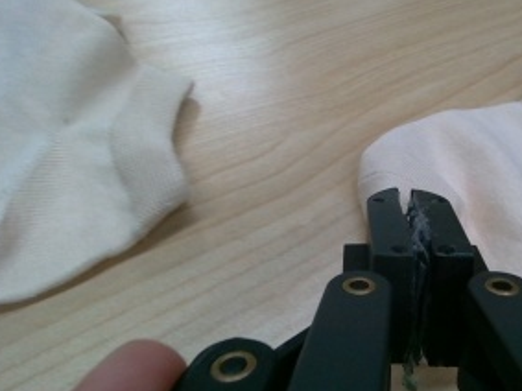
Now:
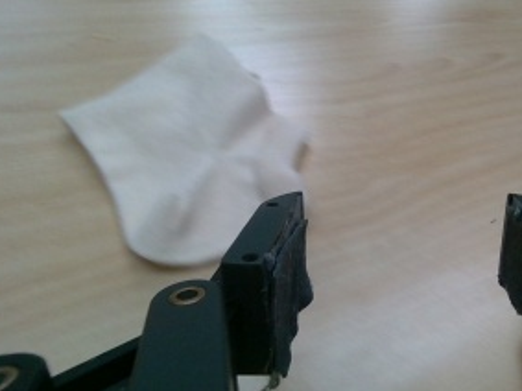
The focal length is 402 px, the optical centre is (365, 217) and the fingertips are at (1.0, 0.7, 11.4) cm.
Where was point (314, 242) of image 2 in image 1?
[205, 234]
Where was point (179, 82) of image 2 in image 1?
out of view
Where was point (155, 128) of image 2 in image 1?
out of view
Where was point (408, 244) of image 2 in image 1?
[336, 215]
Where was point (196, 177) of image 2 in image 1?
[19, 170]
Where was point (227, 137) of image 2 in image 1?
[68, 105]
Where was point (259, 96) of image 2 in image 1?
[111, 42]
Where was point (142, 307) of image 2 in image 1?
out of view
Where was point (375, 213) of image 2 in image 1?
[290, 179]
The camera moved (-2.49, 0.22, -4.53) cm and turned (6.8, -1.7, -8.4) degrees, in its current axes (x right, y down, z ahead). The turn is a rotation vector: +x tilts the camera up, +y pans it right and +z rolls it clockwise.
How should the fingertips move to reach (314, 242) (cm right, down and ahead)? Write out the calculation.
Same point in image 1: (205, 234)
Lens distortion: small
With the camera's turn undone = (205, 234) rotated by (-6.8, 1.7, 8.4) degrees = (213, 259)
Shift in x = 213 − 314 = -101 px
Pixels from centre = 213 − 365 = -152 px
Depth = (focal length × move right − pixels from centre × move ahead) ÷ shift = (402 × (-2.49) − (-152) × (-4.53)) ÷ (-101) = (-1000.98 − 688.56) ÷ (-101) = -1689.54 ÷ (-101) = 16.7 cm
Right of the camera = (x − centre x) × depth ÷ focal length = (314 − 365) × 16.7 ÷ 402 = -2.1 cm
Down from the camera = (y − centre y) × depth ÷ focal length = (242 − 217) × 16.7 ÷ 402 = 1.0 cm
From the fingertips = (right, down, depth) − fingertips = (-2.1, 1.0, 16.7) − (1.0, 0.7, 11.4) = (-3.1, 0.3, 5.3) cm
Would closing now pinch that exact spot? no
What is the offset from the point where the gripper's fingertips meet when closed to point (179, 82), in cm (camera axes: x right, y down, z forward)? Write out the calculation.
Same point in image 1: out of view, so can't triangulate
Estimated depth ≈ 18.8 cm
Right of the camera = (x − centre x) × depth ÷ focal length = (179 − 365) × 18.8 ÷ 402 = -8.7 cm
Down from the camera = (y − centre y) × depth ÷ focal length = (82 − 217) × 18.8 ÷ 402 = -6.3 cm
From the fingertips = (right, down, depth) − fingertips = (-8.7, -6.3, 18.8) − (1.0, 0.7, 11.4) = (-9.7, -7.0, 7.4) cm
Would closing now pinch that exact spot? no
